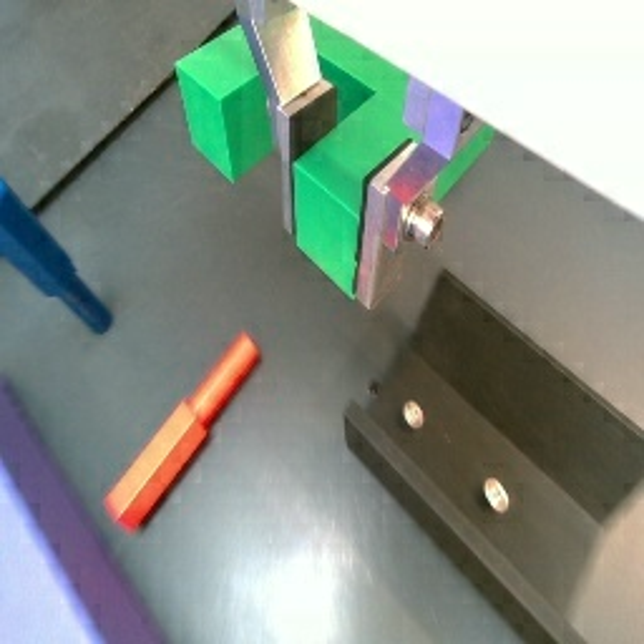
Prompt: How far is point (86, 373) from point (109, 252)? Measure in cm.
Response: 7.2

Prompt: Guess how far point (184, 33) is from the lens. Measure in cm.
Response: 34.3

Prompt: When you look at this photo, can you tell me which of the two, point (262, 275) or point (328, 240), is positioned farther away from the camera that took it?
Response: point (262, 275)

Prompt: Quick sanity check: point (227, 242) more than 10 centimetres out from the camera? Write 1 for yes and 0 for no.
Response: 1

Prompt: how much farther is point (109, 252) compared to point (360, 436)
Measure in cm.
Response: 10.7

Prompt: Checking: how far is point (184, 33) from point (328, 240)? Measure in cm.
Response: 28.4

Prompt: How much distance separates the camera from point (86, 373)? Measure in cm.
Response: 25.7

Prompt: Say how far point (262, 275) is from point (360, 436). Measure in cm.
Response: 12.3

